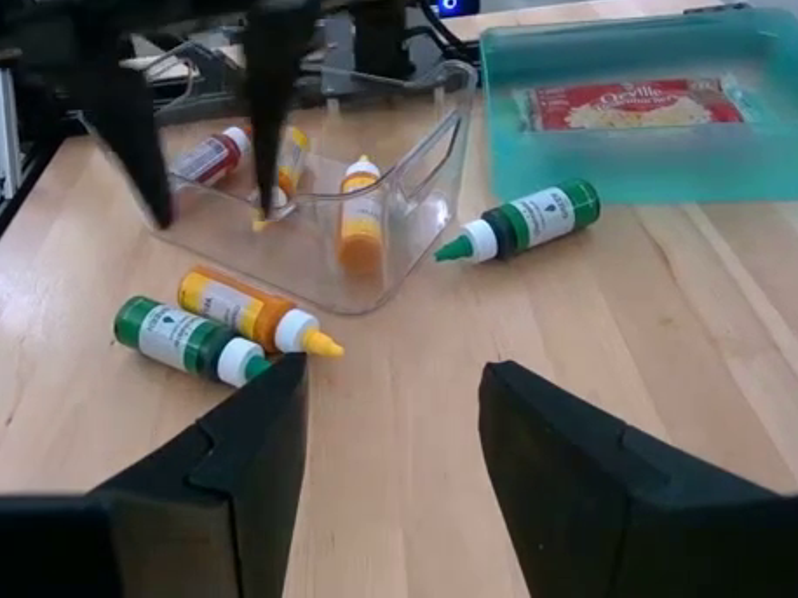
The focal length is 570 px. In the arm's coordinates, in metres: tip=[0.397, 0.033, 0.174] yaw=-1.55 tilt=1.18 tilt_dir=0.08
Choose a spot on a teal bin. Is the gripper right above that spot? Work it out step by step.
Teal bin: at (779, 156)
Going straight down, the gripper lands: below the image
Offset right in the image ≈ 0.263 m
Offset up in the image ≈ 0.269 m
Image right, in the arm's axes = (cos(yaw), sin(yaw)) = (cos(-1.55), sin(-1.55)) = (0.021, -1.000)
Image up, in the arm's axes = (-sin(yaw), cos(yaw)) = (1.000, 0.021)
Move = offset right · image right + offset up · image up = 0.263 · (0.021, -1.000) + 0.269 · (1.000, 0.021) = (0.275, -0.257) m
Goal = tip + move = (0.397, 0.033) + (0.275, -0.257) = (0.672, -0.224) m
Distance to move = √(0.275² + (-0.257)²) = 0.376 m
Lined up (within 0.02 m)? 0.376 ≥ 0.02, so no
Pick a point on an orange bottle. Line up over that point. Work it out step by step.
Orange bottle: at (262, 312)
Going straight down, the gripper lands: below the image
Offset right in the image ≈ -0.083 m
Offset up in the image ≈ 0.170 m
Image right, in the arm's axes = (cos(yaw), sin(yaw)) = (cos(-1.55), sin(-1.55)) = (0.021, -1.000)
Image up, in the arm's axes = (-sin(yaw), cos(yaw)) = (1.000, 0.021)
Move = offset right · image right + offset up · image up = -0.083 · (0.021, -1.000) + 0.170 · (1.000, 0.021) = (0.168, 0.087) m
Goal = tip + move = (0.397, 0.033) + (0.168, 0.087) = (0.565, 0.120) m
Distance to move = √(0.168² + 0.087²) = 0.189 m
Lined up already (within 0.02 m)? 0.189 ≥ 0.02, so no
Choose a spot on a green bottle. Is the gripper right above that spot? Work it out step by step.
Green bottle: at (544, 215)
Going straight down, the gripper lands: below the image
Offset right in the image ≈ 0.101 m
Offset up in the image ≈ 0.242 m
Image right, in the arm's axes = (cos(yaw), sin(yaw)) = (cos(-1.55), sin(-1.55)) = (0.021, -1.000)
Image up, in the arm's axes = (-sin(yaw), cos(yaw)) = (1.000, 0.021)
Move = offset right · image right + offset up · image up = 0.101 · (0.021, -1.000) + 0.242 · (1.000, 0.021) = (0.244, -0.096) m
Goal = tip + move = (0.397, 0.033) + (0.244, -0.096) = (0.641, -0.063) m
Distance to move = √(0.244² + (-0.096)²) = 0.262 m
Lined up (within 0.02 m)? 0.262 ≥ 0.02, so no
